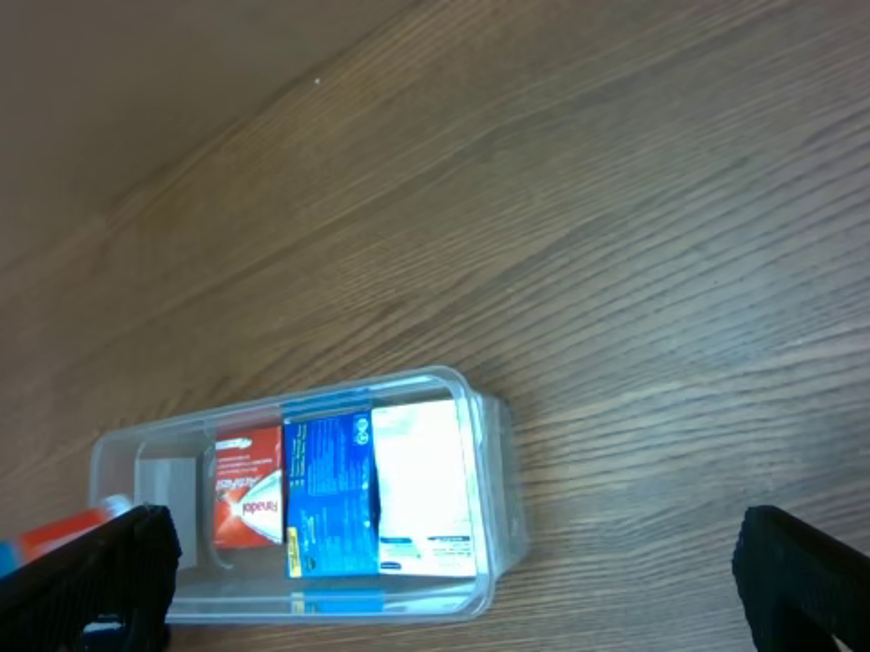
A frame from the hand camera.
I need the container at (x=435, y=604) at the red box at (x=249, y=479). Do I move it left or right in the picture? Answer: left
To place the container at (x=435, y=604) at the blue box at (x=330, y=468), would a person move it down or up in the picture? Answer: up
On the screen, to get to the red box at (x=249, y=479), which vertical direction does the container at (x=435, y=604) need to take? Answer: up
